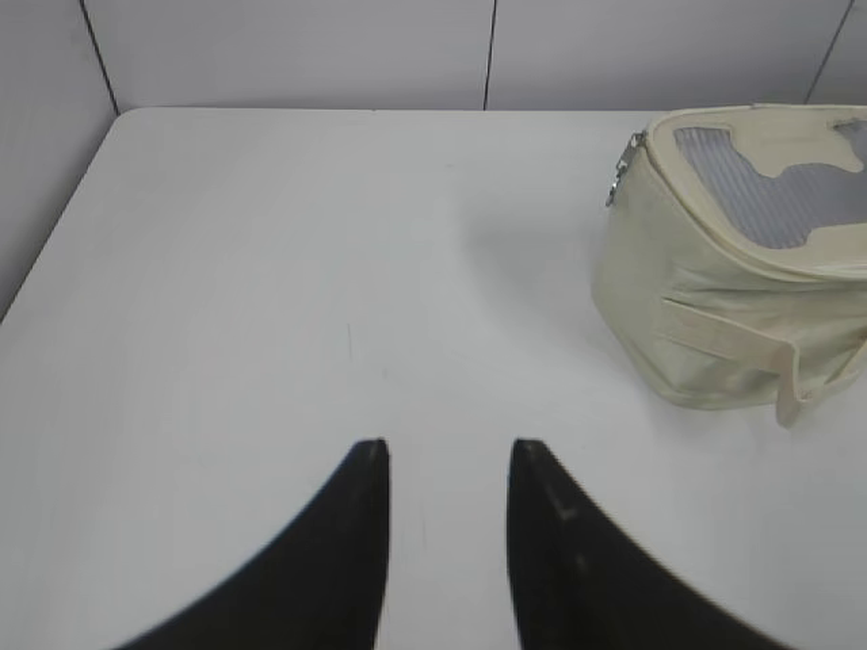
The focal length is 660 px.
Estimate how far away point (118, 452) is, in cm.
41.0
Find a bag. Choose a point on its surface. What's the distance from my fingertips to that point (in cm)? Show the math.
Where the fingertips would meet: at (446, 478), depth ≈ 12.0 cm
Bag: at (729, 283), depth ≈ 35.7 cm
Forward = object depth - fingertip depth = 35.7 - 12.0 = 23.7 cm
Right of the fingertips ≈ 15.5 cm
Down from the fingertips ≈ -4.2 cm
Distance = sqrt(forward^2 + right^2 + down^2) = sqrt(23.7^2 + 15.5^2 + (-4.2)^2) = 28.6 cm
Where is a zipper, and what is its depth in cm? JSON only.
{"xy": [640, 138], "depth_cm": 42.4}
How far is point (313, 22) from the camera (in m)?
0.673
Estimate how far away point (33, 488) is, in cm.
39.2
